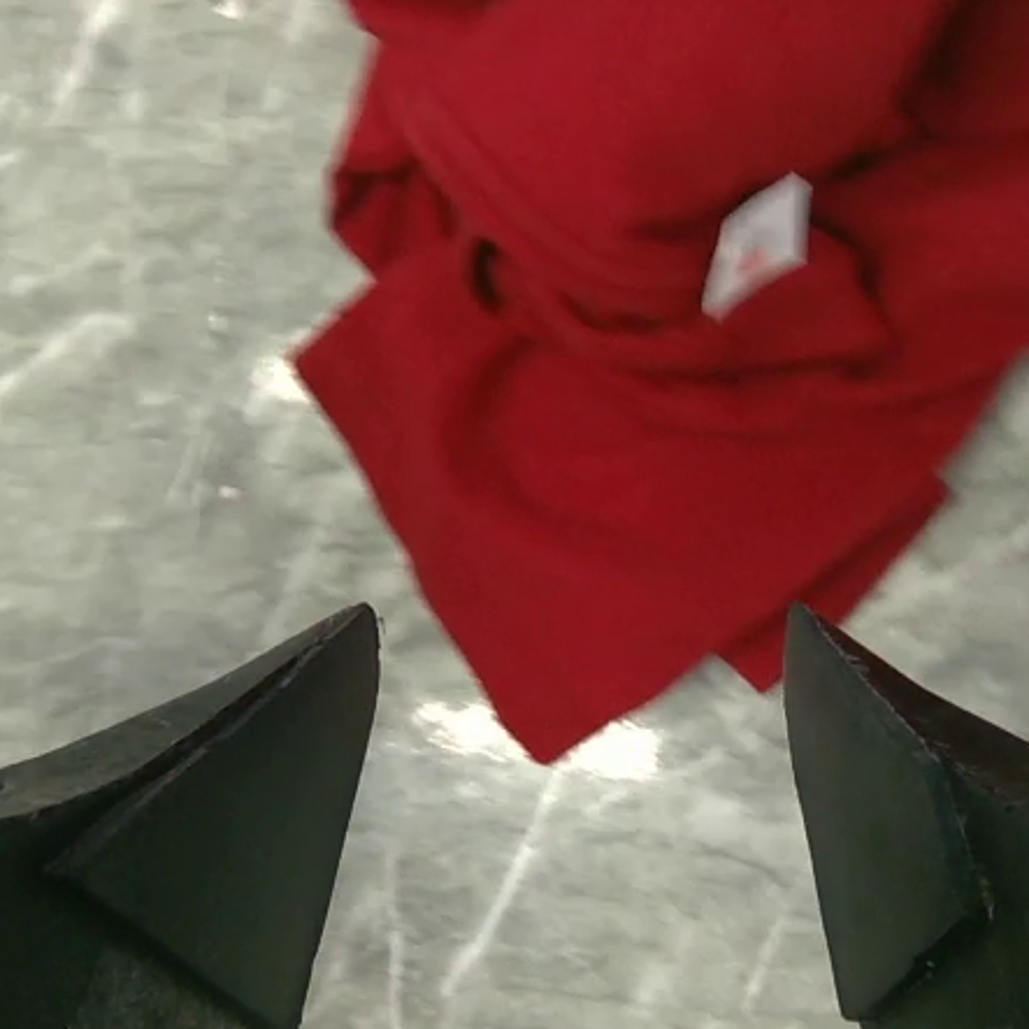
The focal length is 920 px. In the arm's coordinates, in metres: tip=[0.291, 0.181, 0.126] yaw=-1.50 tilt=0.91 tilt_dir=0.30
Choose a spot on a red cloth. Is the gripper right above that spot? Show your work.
Red cloth: pixel (619, 477)
Spot straight below the gripper: (686, 592)
Error right in the image ≈ -0.019 m
Error up in the image ≈ 0.030 m
Image right, in the arm's axes = (cos(yaw), sin(yaw)) = (cos(-1.50), sin(-1.50)) = (0.071, -0.997)
Image up, in the arm's axes = (-sin(yaw), cos(yaw)) = (0.997, 0.071)
Move = error right · image right + error up · image up = -0.019 · (0.071, -0.997) + 0.030 · (0.997, 0.071) = (0.029, 0.021) m
New position = tip + move = (0.291, 0.181) + (0.029, 0.021) = (0.320, 0.202) m
Length of the move = √(0.029² + 0.021²) = 0.036 m
Lined up (within 0.02 m)? 0.036 ≥ 0.02, so no
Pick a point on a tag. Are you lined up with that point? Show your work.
Tag: pixel (763, 240)
Spot straight below the gripper: (686, 592)
Error right in the image ≈ 0.024 m
Error up in the image ≈ 0.079 m
Image right, in the arm's axes = (cos(yaw), sin(yaw)) = (cos(-1.50), sin(-1.50)) = (0.071, -0.997)
Image up, in the arm's axes = (-sin(yaw), cos(yaw)) = (0.997, 0.071)
Move = error right · image right + error up · image up = 0.024 · (0.071, -0.997) + 0.079 · (0.997, 0.071) = (0.080, -0.018) m
New position = tip + move = (0.291, 0.181) + (0.080, -0.018) = (0.371, 0.163) m
Length of the move = √(0.080² + (-0.018)²) = 0.082 m
Lined up (within 0.02 m)? 0.082 ≥ 0.02, so no
